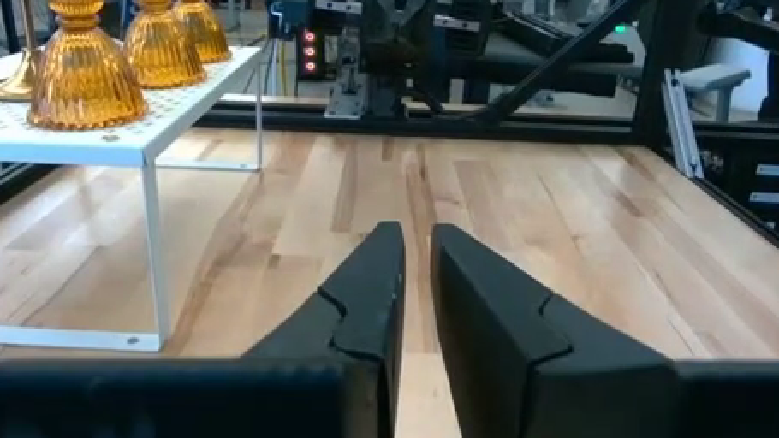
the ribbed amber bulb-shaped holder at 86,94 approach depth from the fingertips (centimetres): 18.9
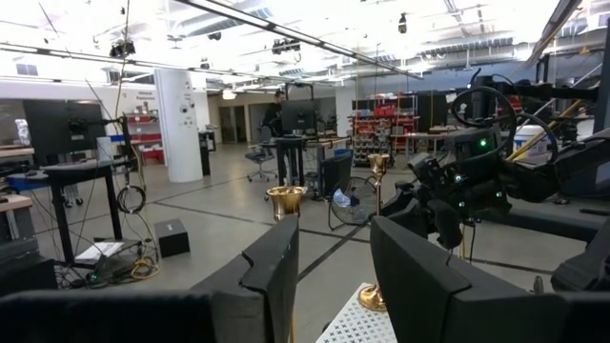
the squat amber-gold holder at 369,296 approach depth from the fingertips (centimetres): 30.4
